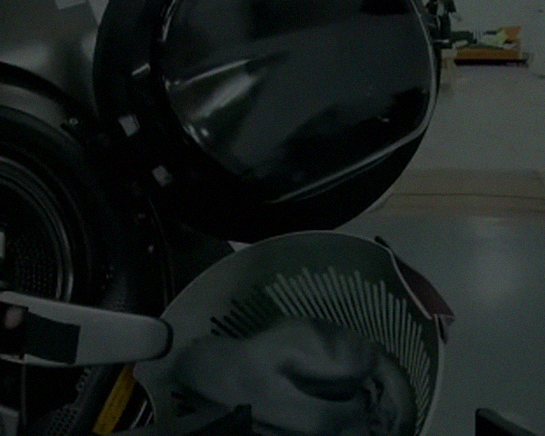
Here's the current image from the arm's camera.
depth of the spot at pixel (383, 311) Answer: 32.2 centimetres.
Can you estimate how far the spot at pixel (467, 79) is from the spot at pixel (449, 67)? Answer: 93.8 centimetres.
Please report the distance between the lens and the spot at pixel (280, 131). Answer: 30.5 centimetres.
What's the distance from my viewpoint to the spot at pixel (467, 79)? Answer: 306.5 centimetres.
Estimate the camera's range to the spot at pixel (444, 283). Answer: 47.8 centimetres.
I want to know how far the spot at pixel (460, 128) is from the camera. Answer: 173.9 centimetres.
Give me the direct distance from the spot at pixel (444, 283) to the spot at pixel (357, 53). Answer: 47.4 centimetres.
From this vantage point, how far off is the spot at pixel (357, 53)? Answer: 30.4 centimetres.
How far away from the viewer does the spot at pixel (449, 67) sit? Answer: 253.1 centimetres.
